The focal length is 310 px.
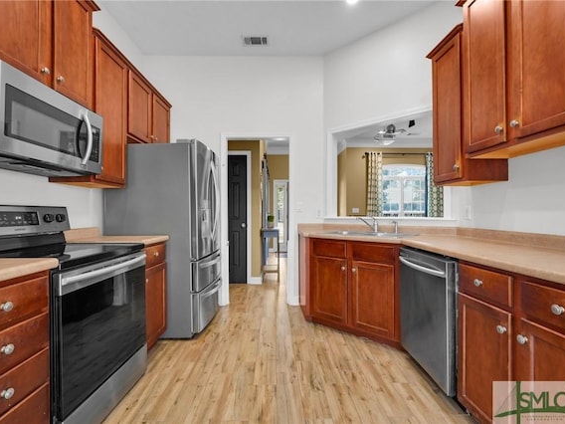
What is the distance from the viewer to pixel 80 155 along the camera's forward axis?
76.3 inches

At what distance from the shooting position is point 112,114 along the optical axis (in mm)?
2435

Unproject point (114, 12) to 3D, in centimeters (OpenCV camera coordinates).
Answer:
(-162, -192, 299)

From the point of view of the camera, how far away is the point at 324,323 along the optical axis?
3.08 metres

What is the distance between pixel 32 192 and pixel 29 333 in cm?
120

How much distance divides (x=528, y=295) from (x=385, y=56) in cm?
278

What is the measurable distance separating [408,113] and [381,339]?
2.10 m

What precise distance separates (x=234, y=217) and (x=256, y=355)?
2.78 metres

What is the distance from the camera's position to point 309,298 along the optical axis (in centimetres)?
317

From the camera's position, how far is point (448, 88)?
2313 mm

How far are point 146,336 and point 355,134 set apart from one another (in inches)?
118

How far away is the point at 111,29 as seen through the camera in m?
3.04

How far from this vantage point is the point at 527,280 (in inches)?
50.6

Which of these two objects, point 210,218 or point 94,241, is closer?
point 94,241

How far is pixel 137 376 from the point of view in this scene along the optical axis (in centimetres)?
205

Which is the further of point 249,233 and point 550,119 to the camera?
point 249,233

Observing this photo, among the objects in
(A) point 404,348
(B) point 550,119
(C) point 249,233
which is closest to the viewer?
(B) point 550,119

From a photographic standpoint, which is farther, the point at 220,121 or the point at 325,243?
the point at 220,121

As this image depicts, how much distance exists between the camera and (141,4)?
289cm

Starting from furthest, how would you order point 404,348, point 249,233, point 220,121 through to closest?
point 249,233, point 220,121, point 404,348

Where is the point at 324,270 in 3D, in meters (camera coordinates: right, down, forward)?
(0.41, 0.56, 3.05)

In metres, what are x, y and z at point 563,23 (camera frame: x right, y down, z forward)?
(1.20, -0.81, 1.37)

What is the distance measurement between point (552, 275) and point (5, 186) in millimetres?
2697
